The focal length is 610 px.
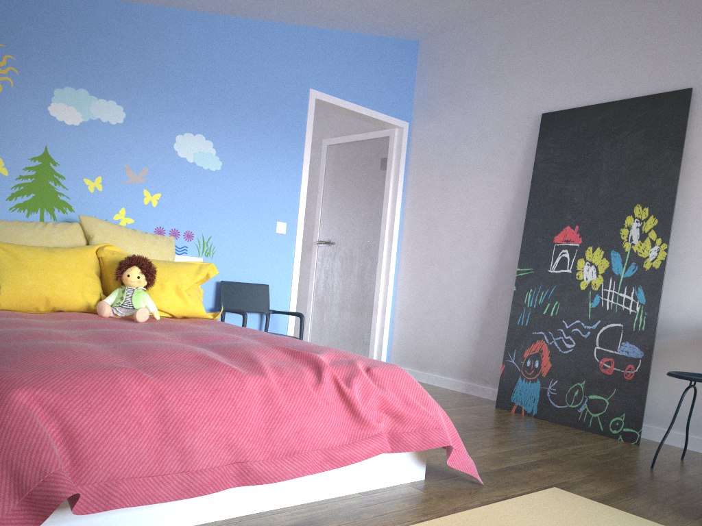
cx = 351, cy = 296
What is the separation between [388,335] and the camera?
16.9 ft

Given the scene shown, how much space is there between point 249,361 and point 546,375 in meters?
2.40

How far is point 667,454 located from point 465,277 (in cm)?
190

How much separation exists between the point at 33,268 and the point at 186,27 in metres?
1.93

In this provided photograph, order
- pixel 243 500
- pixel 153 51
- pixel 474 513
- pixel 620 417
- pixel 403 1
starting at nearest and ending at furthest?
pixel 243 500 < pixel 474 513 < pixel 620 417 < pixel 153 51 < pixel 403 1

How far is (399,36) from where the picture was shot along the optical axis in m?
4.91

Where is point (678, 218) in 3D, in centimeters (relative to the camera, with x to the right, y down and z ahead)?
(186, -44, 345)

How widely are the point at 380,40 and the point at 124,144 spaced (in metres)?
2.30

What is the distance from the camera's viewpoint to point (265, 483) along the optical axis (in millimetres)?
1778

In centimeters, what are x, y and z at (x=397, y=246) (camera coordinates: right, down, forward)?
(40, -42, 515)

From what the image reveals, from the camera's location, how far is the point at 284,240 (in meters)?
4.41

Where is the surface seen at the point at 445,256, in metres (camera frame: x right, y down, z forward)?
(0.74, -0.31, 4.76)

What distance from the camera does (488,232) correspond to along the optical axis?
176 inches

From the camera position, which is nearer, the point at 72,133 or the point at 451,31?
the point at 72,133

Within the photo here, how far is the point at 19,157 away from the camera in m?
3.27

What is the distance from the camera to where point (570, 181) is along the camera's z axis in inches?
153

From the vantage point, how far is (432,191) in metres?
4.91

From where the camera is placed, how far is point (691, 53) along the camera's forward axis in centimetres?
345

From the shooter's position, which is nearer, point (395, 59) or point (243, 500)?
point (243, 500)

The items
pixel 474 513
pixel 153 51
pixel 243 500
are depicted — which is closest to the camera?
pixel 243 500

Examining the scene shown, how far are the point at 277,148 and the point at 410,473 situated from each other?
2.74 metres

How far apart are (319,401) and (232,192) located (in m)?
2.49

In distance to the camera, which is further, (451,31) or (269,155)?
(451,31)
